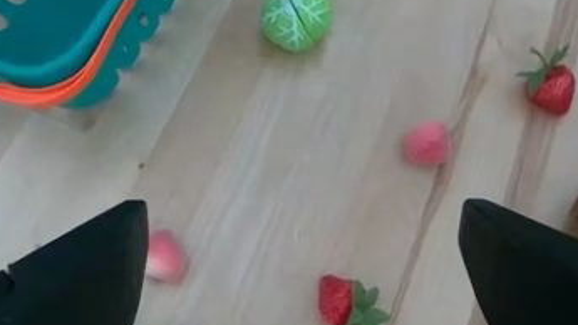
If a wiper moved leftward across the whole photo, which would it pass later, the small red fruit near 548,81 or the green ball?
(A) the small red fruit
(B) the green ball
B
If a level laser beam moves upward across the image from its bottom, which of the small red fruit near 548,81 or the green ball does it cross first?
(A) the small red fruit
(B) the green ball
A
To make the small red fruit near 548,81 bump the green ball by a sideways shove, should the shove go rightward or leftward, as the camera sees it?
(A) rightward
(B) leftward
B
